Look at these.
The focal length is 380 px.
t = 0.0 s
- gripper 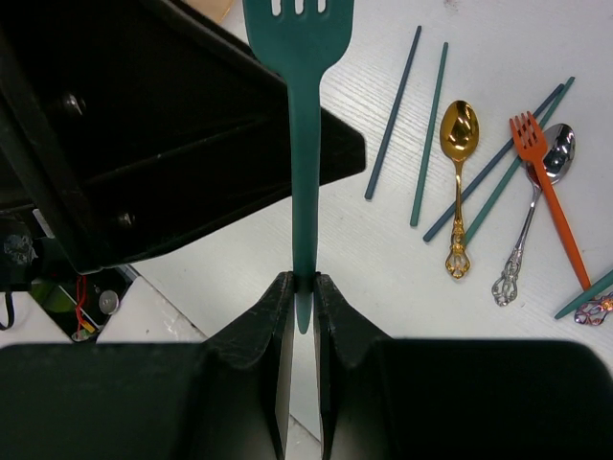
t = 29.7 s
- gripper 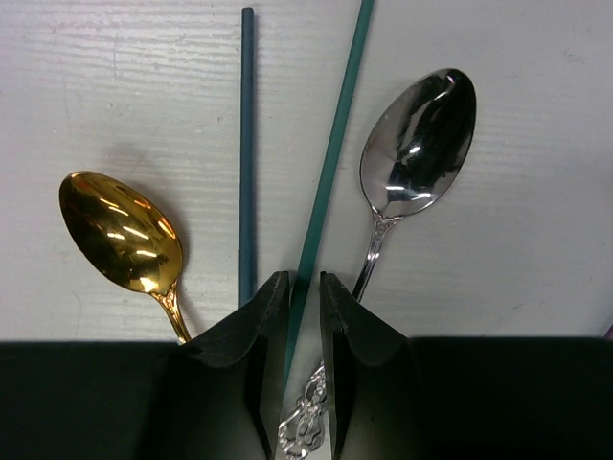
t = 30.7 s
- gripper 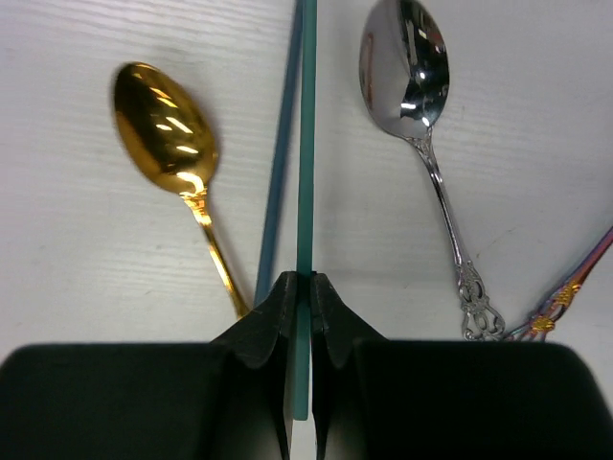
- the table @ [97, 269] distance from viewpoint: 0.17 m.
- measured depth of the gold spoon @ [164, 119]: 0.14 m.
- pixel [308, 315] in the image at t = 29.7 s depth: 0.15 m.
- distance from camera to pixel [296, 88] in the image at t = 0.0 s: 0.10 m.
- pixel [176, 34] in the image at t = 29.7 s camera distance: 0.13 m.
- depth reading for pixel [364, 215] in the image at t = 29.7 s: 0.14 m.
